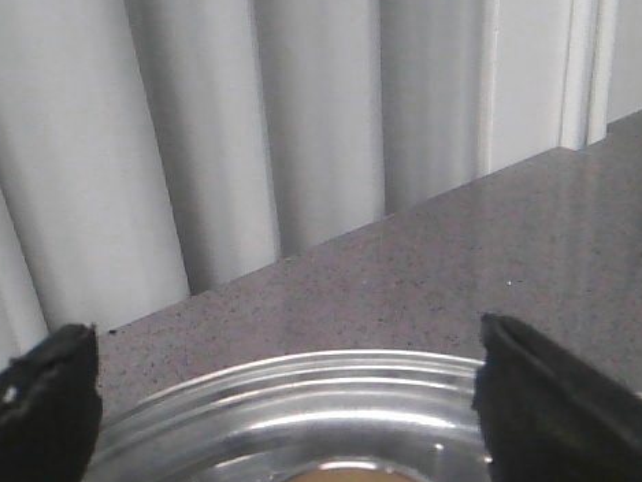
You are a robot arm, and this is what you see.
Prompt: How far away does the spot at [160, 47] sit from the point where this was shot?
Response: ~19.0 inches

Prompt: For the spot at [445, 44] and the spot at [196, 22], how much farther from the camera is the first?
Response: ~6.0 inches

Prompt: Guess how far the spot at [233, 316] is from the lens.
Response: ~20.1 inches

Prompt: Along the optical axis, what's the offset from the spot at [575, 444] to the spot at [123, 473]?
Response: ~5.1 inches

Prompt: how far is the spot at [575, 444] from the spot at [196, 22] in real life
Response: ~17.8 inches

